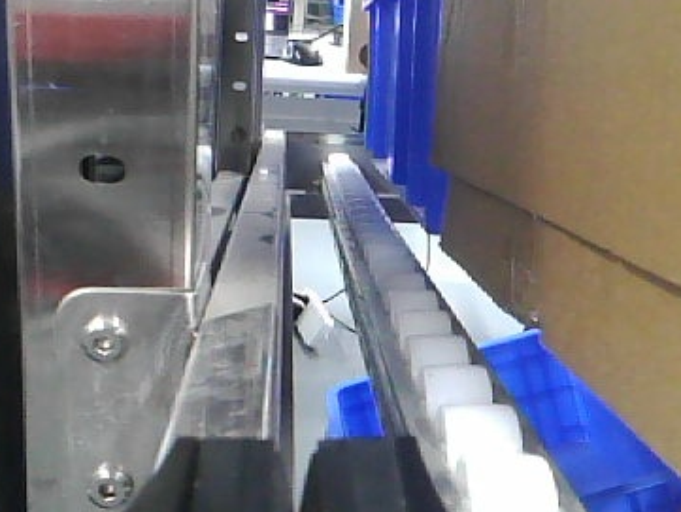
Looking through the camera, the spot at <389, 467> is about 9.7cm away.
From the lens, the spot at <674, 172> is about 24.1cm away.
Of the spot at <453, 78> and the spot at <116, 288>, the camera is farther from the spot at <453, 78>.
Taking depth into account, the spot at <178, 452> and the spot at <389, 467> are 2.2cm apart.
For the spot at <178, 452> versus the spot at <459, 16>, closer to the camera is the spot at <178, 452>.
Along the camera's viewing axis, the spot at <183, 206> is 25.1cm out.
